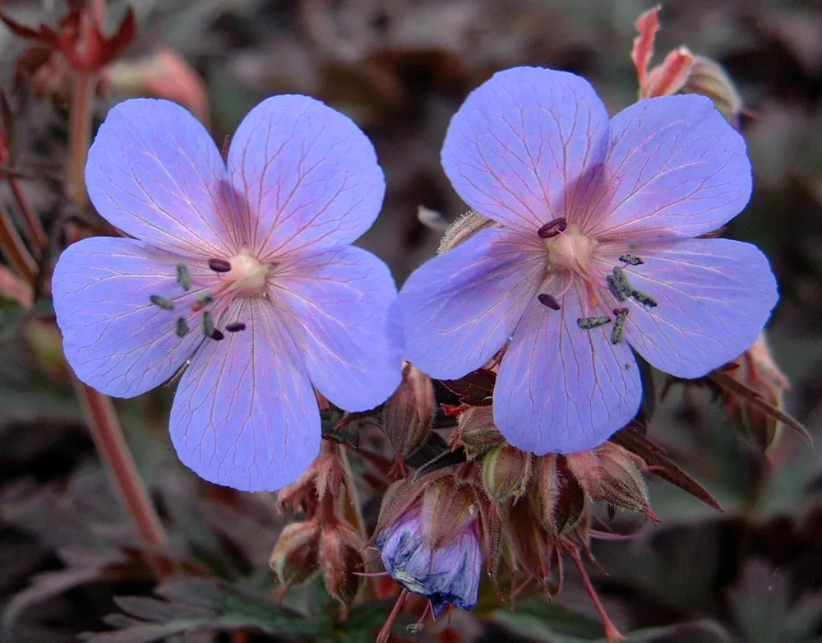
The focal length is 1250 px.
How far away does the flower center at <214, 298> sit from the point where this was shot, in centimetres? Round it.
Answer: I'd say 14 centimetres.
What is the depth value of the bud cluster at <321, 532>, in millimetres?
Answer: 149 millimetres.
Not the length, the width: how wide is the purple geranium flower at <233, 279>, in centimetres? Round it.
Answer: 4 centimetres or so.
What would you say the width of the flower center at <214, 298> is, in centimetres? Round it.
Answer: My estimate is 1 centimetre.
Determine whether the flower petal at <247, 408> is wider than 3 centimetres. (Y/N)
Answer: N
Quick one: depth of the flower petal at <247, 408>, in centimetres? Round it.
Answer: 14 centimetres from the camera.
